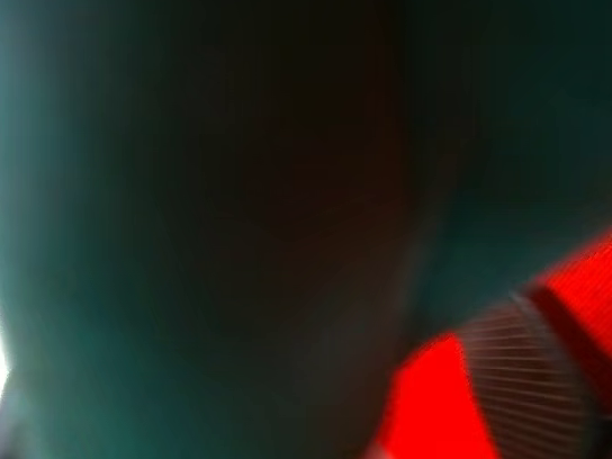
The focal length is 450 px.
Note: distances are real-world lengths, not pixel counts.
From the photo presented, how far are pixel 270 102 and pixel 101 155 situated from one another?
17 millimetres

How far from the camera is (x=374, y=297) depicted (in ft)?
0.201

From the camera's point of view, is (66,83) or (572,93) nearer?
(66,83)

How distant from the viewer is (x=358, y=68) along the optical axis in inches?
2.18

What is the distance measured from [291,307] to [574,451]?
1.80 inches

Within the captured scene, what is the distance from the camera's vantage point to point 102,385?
0.139ft

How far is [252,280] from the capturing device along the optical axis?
0.048 m

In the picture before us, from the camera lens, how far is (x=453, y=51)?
0.062 metres

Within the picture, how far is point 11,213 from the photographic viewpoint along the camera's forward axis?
3.5 cm

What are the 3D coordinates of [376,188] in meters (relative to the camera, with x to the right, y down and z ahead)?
(0.008, -0.005, 0.054)

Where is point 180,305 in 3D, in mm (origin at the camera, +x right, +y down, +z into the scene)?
(-13, 8, 45)

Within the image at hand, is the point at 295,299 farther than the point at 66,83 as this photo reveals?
Yes

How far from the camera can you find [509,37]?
0.192ft

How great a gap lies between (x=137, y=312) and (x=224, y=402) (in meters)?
0.020

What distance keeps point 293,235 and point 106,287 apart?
0.066 ft

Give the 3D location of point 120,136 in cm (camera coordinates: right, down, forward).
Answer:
(-1.4, -0.7, 3.3)

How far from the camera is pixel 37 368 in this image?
0.042 meters

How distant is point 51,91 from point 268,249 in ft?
0.081

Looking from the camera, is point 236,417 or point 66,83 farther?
point 236,417

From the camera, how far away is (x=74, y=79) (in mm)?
31
